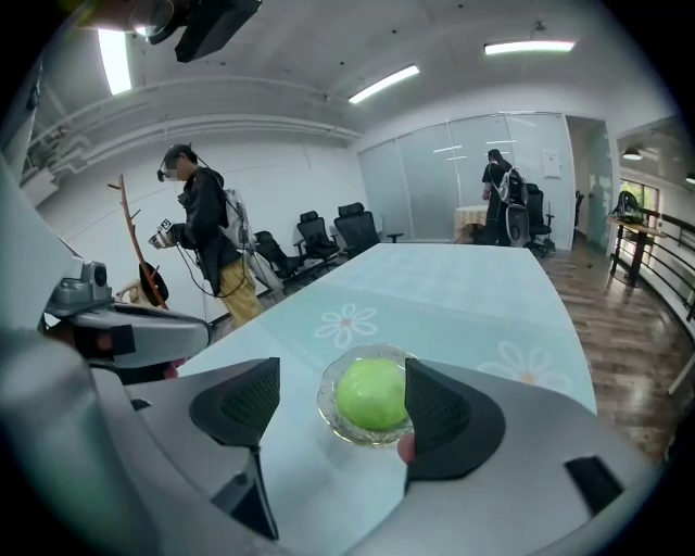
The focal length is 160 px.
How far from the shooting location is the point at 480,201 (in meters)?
2.27

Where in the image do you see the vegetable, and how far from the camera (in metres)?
[371, 394], 0.168 metres

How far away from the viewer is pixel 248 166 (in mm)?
1957

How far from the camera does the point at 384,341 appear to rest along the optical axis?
30.9 centimetres

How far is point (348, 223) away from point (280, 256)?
0.98m

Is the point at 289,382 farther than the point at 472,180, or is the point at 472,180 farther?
the point at 472,180

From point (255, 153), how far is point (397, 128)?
2682 mm

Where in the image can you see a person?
[210, 241]

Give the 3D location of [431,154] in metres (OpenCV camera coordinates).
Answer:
(1.576, -2.274, 2.419)

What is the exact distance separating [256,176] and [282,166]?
49.4 cm

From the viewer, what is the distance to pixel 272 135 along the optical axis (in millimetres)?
2082

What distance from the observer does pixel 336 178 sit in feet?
10.00

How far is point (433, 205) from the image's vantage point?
9.310 ft

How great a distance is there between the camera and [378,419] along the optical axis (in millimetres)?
149

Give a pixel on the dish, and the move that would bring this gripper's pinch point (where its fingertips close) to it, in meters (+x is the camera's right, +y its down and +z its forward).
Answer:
(327, 408), offset (-0.019, 0.127, 0.081)

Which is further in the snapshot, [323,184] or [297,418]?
[323,184]

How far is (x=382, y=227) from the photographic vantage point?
3.76 meters

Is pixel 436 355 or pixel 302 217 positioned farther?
pixel 302 217

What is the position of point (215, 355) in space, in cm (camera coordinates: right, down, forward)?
(-36.5, 21.9, 35.7)

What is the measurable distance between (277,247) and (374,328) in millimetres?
1944
